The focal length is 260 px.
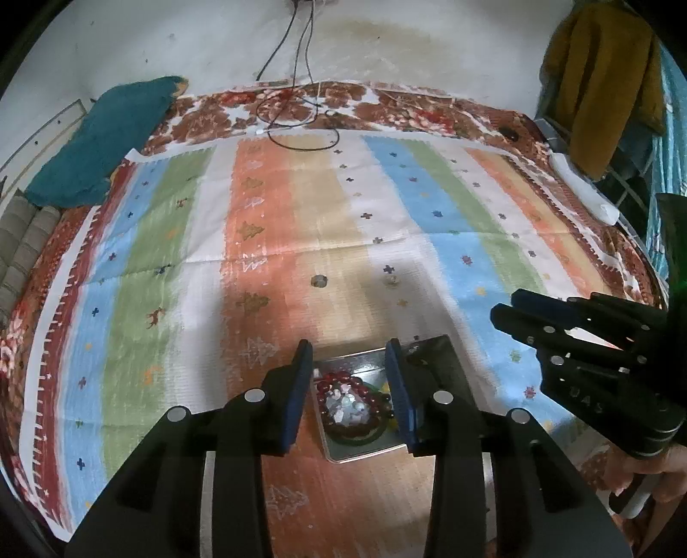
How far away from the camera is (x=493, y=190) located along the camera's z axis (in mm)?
572

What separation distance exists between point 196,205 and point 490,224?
1.875 ft

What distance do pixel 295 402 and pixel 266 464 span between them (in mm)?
186

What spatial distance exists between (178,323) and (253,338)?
0.342 ft

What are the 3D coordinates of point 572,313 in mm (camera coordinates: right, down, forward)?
(147, 20, 127)

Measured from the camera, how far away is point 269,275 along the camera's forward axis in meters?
0.34

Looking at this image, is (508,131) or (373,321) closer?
(373,321)

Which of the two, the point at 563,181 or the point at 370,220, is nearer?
the point at 370,220

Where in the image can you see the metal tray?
[365, 453]

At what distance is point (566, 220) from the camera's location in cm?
57.9

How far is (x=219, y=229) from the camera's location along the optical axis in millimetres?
376

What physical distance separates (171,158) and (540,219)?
96.1cm

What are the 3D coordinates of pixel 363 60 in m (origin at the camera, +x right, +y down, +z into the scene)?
(0.055, -0.827, 0.720)

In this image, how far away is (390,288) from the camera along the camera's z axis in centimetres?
35.4

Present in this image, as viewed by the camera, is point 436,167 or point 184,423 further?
point 436,167

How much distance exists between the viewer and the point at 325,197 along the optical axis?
452 millimetres

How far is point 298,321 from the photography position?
30.7 cm

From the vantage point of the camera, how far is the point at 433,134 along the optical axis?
0.72m

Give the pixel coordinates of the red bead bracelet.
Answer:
[352,401]
